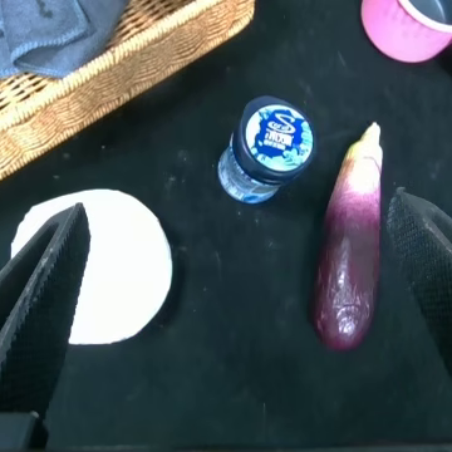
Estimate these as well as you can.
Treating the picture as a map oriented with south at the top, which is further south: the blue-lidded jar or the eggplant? the blue-lidded jar
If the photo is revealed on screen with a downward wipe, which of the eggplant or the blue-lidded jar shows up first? the blue-lidded jar
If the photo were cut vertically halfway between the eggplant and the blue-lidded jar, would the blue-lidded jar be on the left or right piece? left
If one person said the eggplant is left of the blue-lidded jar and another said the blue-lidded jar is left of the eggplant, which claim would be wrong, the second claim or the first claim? the first claim
